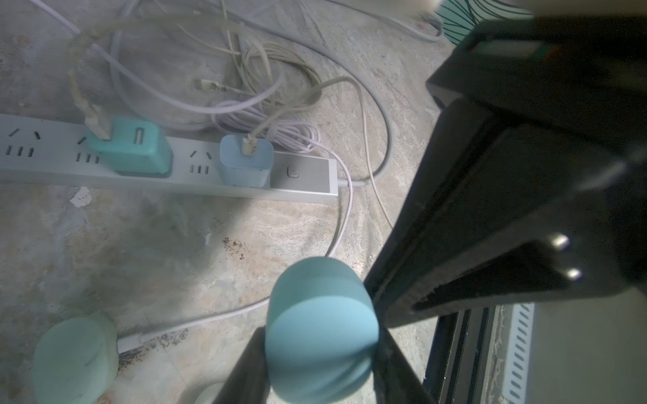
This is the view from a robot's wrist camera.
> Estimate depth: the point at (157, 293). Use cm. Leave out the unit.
21
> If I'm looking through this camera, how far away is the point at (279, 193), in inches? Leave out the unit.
10
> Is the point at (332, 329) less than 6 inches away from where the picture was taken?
yes
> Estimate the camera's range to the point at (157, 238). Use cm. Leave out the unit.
22
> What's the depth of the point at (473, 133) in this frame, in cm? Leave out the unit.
7
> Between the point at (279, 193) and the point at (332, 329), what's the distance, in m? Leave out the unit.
0.18
